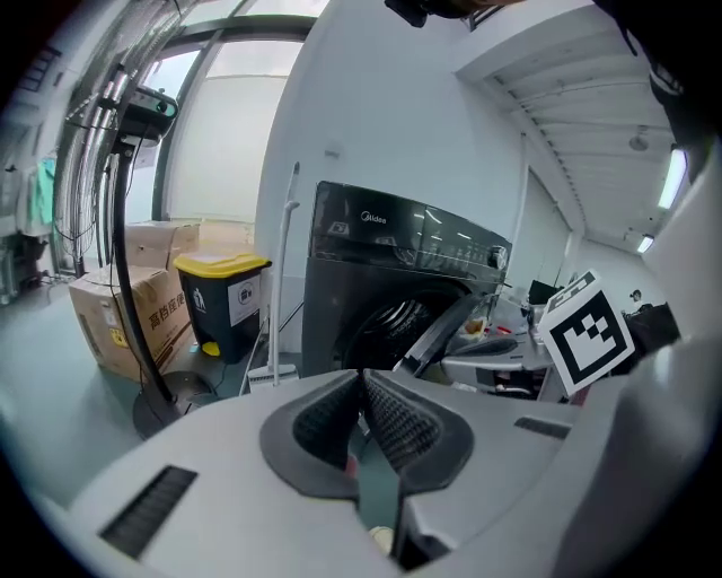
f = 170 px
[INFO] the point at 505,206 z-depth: 145.8 cm
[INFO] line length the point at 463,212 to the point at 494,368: 157.5 cm
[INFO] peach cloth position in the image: No peach cloth in view
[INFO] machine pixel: 395,271
